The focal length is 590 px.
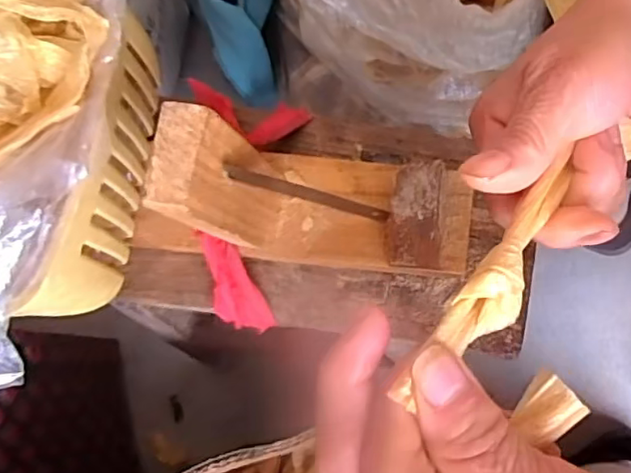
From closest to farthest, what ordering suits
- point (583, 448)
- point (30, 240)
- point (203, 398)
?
point (30, 240) < point (583, 448) < point (203, 398)

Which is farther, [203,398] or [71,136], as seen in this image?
[203,398]

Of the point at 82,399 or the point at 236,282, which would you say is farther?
the point at 82,399

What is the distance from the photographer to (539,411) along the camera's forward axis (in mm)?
174

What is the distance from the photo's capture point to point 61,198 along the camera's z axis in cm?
26.5

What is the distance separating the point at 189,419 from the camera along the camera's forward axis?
0.700 meters

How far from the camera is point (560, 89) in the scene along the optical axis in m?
0.197

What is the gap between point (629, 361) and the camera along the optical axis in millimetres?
609

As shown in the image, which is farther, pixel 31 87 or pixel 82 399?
pixel 82 399

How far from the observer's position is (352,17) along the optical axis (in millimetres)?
445

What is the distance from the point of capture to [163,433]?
69.5 cm

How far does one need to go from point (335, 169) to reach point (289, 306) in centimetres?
8.4

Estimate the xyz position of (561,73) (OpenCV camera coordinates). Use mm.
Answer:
(89, -59, 199)

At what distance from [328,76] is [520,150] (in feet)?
1.540

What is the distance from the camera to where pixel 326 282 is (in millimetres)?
345

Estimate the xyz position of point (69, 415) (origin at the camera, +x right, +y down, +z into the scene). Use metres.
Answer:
(-0.217, 0.165, 0.605)

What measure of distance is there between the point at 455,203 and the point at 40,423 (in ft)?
1.427

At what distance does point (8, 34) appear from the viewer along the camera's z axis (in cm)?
27.6

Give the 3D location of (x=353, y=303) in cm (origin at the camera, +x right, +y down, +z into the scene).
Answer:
(2.3, 3.8, 33.8)

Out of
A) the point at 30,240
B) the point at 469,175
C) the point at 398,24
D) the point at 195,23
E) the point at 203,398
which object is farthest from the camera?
the point at 195,23

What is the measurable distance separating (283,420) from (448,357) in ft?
1.830

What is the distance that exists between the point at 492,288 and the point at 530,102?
7.3 cm

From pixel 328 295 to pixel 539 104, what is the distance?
0.180 meters
